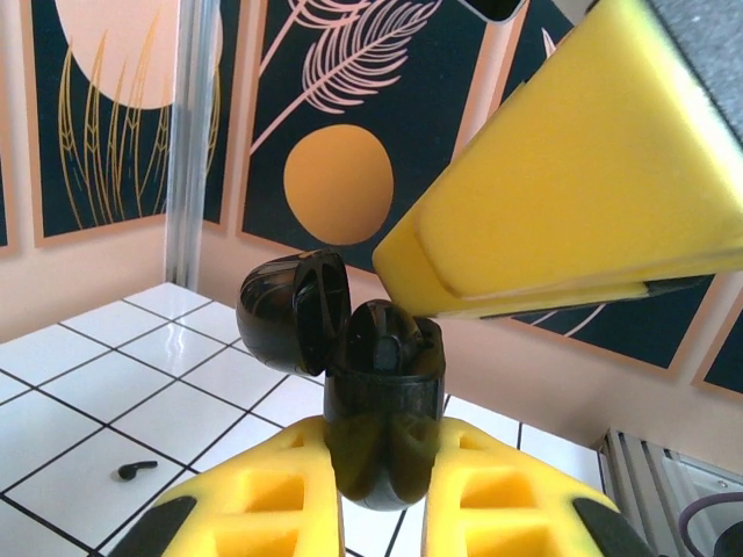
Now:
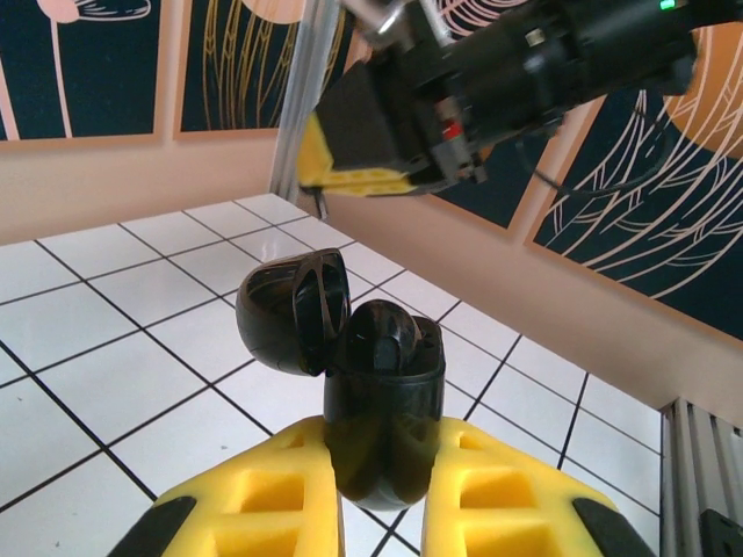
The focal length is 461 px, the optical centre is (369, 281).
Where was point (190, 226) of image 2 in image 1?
[69, 341]
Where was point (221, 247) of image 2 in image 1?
[107, 360]
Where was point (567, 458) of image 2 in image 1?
hidden
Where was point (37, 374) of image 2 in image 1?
out of view
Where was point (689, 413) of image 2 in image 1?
[621, 442]
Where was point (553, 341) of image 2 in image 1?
[482, 393]
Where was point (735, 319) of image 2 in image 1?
[643, 345]
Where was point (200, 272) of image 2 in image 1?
[81, 397]
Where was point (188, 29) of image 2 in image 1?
[37, 128]
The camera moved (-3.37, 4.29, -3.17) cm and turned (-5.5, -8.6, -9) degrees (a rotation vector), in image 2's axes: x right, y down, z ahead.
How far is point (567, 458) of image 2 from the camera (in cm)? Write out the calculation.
In image 1: hidden, so can't triangulate
Depth by eye ≈ 47.0 cm
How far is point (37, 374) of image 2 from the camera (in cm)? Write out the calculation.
In image 1: out of view, so can't triangulate
Depth by eye ≈ 37.5 cm
